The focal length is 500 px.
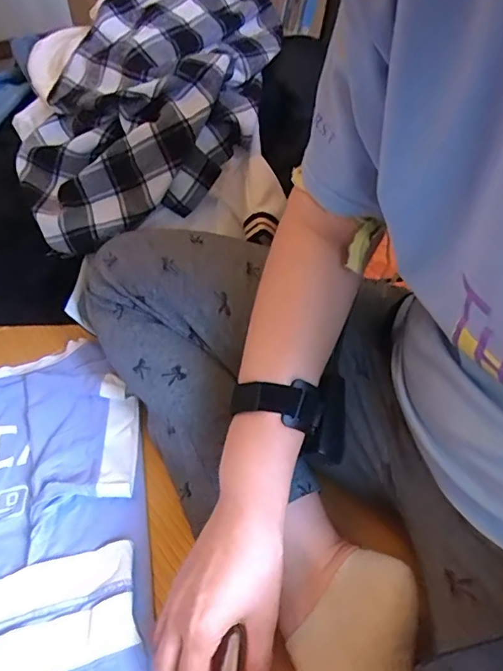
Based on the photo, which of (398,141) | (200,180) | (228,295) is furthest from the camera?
(200,180)

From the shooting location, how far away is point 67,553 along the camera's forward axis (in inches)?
17.59

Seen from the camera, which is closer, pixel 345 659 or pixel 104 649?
pixel 345 659

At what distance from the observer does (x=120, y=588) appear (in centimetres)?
41.3

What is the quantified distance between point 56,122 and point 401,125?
55.1 centimetres

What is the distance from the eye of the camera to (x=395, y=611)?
0.366 meters

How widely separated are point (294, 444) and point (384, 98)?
233 millimetres

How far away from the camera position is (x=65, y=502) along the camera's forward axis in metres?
0.476

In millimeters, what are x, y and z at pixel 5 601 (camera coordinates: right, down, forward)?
(-208, 224, 418)

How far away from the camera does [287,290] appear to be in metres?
0.401

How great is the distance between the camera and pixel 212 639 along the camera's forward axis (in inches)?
13.14

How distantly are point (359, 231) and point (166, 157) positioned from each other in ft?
1.030

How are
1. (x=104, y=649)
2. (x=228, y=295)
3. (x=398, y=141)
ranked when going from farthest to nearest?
(x=228, y=295), (x=104, y=649), (x=398, y=141)

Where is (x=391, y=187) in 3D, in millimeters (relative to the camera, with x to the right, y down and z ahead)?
(84, -88, 302)

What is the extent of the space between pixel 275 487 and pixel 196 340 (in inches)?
6.78

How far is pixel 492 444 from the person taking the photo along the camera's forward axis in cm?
32.2

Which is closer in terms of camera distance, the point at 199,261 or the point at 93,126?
the point at 199,261

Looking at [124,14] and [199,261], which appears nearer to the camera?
[199,261]

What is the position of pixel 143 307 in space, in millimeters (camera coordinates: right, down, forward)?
(-106, -27, 489)

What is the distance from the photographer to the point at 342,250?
1.267 ft

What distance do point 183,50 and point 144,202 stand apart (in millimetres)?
199

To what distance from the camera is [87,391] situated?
0.570 m

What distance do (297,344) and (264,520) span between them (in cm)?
12.9
